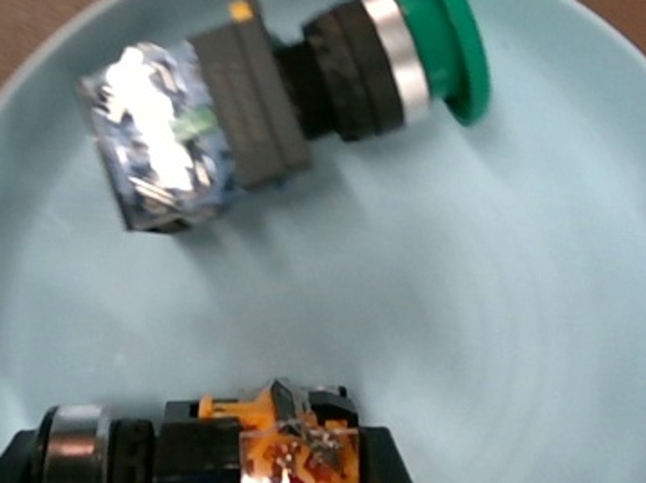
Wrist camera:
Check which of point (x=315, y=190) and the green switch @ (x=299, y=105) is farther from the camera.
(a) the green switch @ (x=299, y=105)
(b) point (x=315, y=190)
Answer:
(b) point (x=315, y=190)
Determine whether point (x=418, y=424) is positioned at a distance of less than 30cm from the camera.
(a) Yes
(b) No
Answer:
(a) Yes
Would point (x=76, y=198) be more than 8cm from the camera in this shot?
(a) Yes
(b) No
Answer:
(a) Yes
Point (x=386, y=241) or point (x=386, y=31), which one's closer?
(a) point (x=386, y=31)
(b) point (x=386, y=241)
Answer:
(a) point (x=386, y=31)
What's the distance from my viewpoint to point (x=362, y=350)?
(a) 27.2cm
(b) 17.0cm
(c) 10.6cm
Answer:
(b) 17.0cm
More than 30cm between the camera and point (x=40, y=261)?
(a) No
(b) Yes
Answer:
(a) No
